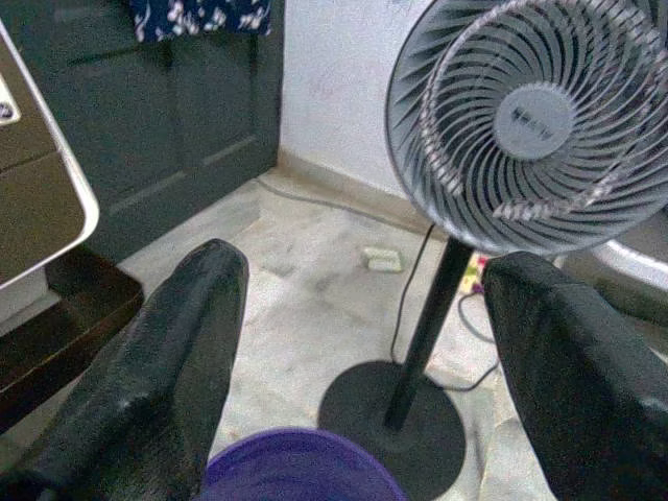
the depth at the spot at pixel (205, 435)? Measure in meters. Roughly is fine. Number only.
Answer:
0.08
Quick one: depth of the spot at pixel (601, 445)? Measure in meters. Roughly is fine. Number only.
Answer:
0.06
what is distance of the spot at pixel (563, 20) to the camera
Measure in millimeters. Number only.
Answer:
318
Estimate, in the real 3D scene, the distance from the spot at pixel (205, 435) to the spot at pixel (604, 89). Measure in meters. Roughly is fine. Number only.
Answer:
0.38
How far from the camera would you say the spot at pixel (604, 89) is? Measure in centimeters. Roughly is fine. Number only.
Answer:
33
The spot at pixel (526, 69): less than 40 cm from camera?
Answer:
yes
